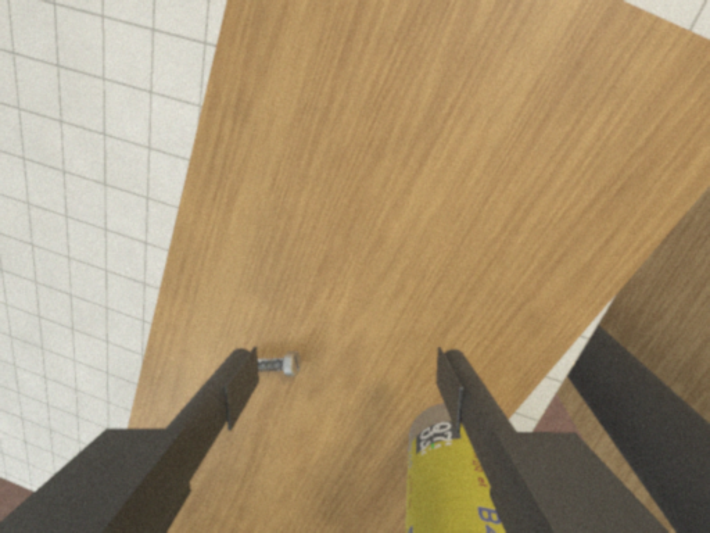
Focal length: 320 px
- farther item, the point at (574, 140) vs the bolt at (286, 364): bolt at (286, 364)
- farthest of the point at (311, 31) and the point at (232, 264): point at (232, 264)
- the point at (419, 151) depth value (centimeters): 15
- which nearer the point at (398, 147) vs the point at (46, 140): point at (398, 147)
